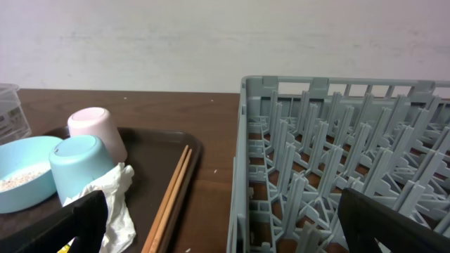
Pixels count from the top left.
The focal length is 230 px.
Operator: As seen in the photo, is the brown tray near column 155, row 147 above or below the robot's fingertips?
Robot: above
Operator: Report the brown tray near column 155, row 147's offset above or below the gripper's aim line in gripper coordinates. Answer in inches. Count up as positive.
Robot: -5.1
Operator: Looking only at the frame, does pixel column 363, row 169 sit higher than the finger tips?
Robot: yes
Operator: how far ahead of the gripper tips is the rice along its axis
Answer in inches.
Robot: 7.7
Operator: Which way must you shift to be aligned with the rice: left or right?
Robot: left
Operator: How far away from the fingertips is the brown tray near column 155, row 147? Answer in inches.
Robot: 13.0
